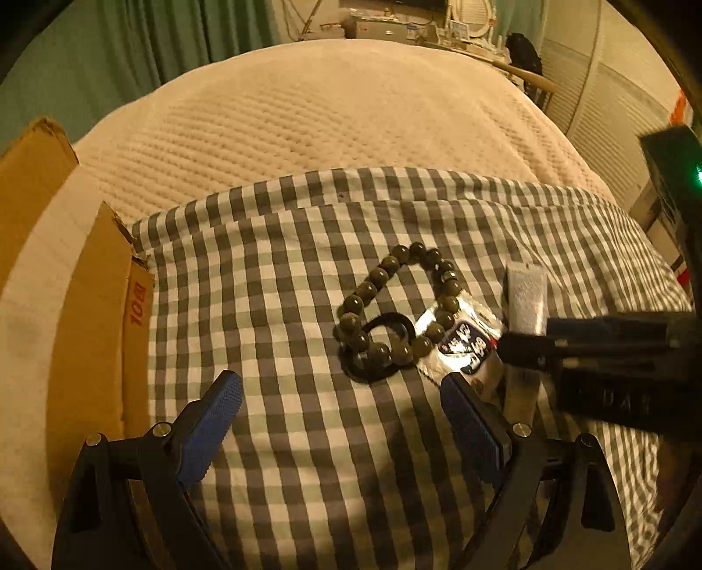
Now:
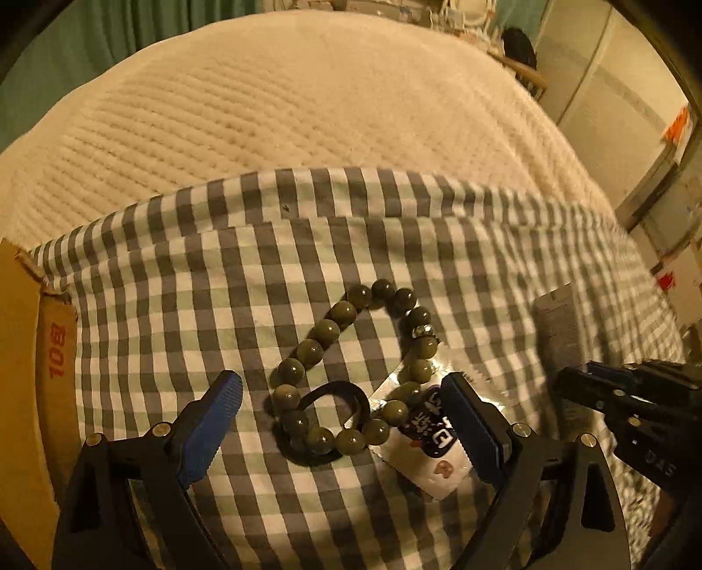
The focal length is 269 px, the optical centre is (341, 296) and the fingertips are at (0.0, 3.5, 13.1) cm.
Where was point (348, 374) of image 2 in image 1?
[396, 309]
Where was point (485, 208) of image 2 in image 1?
[491, 193]
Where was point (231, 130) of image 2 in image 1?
[291, 142]
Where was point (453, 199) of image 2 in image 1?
[464, 187]
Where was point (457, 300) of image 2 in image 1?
[474, 261]
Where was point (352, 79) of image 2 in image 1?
[377, 100]
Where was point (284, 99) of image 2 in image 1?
[328, 117]
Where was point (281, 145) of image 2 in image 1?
[331, 152]
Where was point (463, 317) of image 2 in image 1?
[479, 274]
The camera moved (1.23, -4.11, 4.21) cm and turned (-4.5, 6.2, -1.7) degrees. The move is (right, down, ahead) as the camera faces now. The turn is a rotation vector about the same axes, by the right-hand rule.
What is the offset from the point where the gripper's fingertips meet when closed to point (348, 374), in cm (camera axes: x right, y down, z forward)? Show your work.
Match in image 1: (396, 309)
Lens distortion: small
Without the rotation = (396, 309) rotated by (4.5, -6.2, 1.7) degrees = (366, 289)
Parallax in y = 289 - 374 = -85 px
Pixels from centre = 289 - 296 = -7 px
Depth = (focal length × move down - pixels from centre × move ahead) / parallax = (269 × (-4.11) - (-7) × 4.21) / (-85) = (-1105.59 - (-29.47)) / (-85) = -1076.12 / (-85) = 12.7 cm
Right of the camera = (x - centre x) × depth / focal length = (348 - 341) × 12.7 / 269 = 0.3 cm
Down from the camera = (y - centre y) × depth / focal length = (374 - 296) × 12.7 / 269 = 3.7 cm
Offset = (right, down, depth) - fingertips = (0.3, 3.7, 12.7) - (0.0, 3.5, 13.1) = (0.3, 0.2, -0.4) cm
Between the fingers? yes
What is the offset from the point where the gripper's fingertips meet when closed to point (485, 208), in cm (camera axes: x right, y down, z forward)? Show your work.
Match in image 1: (491, 193)
Lens distortion: too large to triangulate
Depth by eye ≈ 16.1 cm
Right of the camera ≈ 10.1 cm
Down from the camera ≈ -6.2 cm
Offset = (right, down, depth) - fingertips = (10.1, -6.2, 16.1) - (0.0, 3.5, 13.1) = (10.1, -9.7, 3.0) cm
Between the fingers? no
